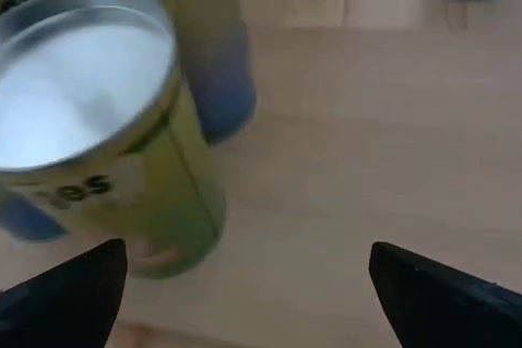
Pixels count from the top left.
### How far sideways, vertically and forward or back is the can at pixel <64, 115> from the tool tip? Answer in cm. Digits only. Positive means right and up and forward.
(-5.5, 4.4, 0.5)

